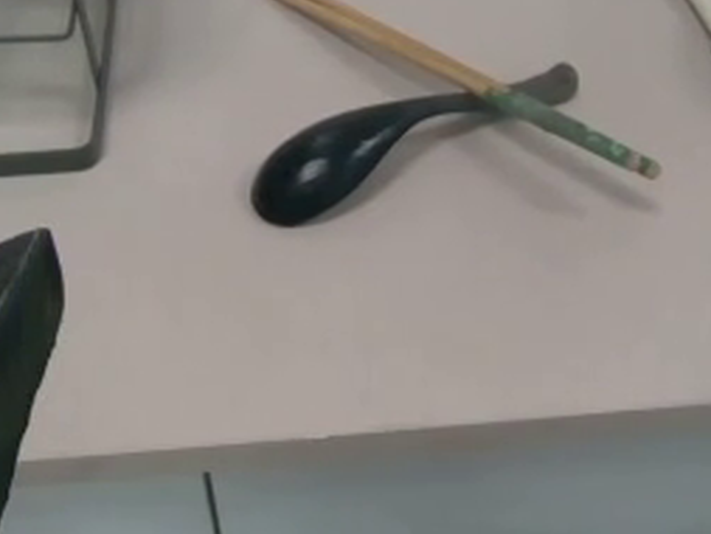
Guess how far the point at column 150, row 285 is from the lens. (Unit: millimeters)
It's roughly 341 millimeters from the lens.
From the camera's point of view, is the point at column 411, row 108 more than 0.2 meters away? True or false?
true
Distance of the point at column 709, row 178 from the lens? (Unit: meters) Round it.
Depth: 0.40 meters.
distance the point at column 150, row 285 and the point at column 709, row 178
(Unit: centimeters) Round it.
I get 24 centimeters.
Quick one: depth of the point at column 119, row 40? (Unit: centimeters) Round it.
About 45 centimeters.
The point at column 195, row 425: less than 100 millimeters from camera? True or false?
false
